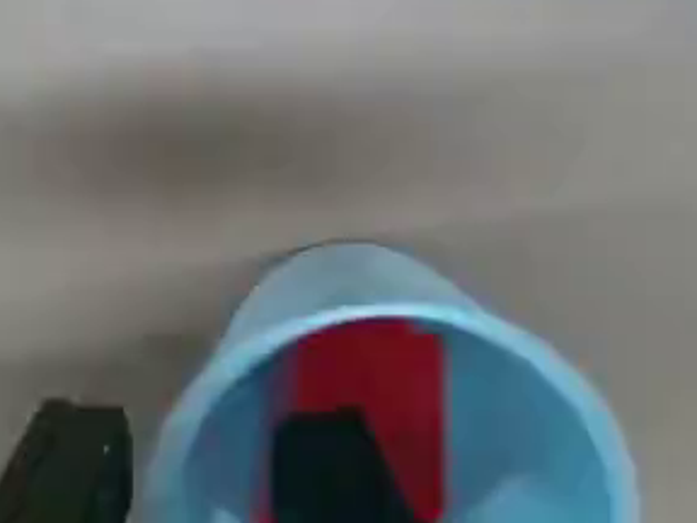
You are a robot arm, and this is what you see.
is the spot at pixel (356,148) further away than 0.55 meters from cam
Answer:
no
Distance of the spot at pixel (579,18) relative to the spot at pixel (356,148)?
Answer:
0.060 meters
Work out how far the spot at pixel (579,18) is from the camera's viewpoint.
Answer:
0.219 meters
